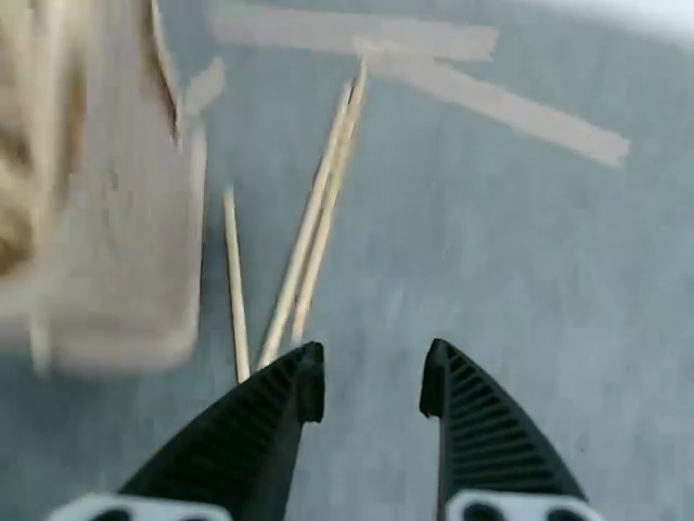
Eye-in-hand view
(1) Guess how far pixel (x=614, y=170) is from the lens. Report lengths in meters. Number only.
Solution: 0.315
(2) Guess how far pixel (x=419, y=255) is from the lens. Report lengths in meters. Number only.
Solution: 0.279
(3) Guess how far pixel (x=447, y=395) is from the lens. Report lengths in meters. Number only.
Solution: 0.104
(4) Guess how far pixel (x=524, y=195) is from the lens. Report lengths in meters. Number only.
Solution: 0.301
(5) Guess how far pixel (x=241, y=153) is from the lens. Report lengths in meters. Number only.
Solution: 0.289
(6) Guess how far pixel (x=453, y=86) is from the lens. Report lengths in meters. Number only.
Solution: 0.324
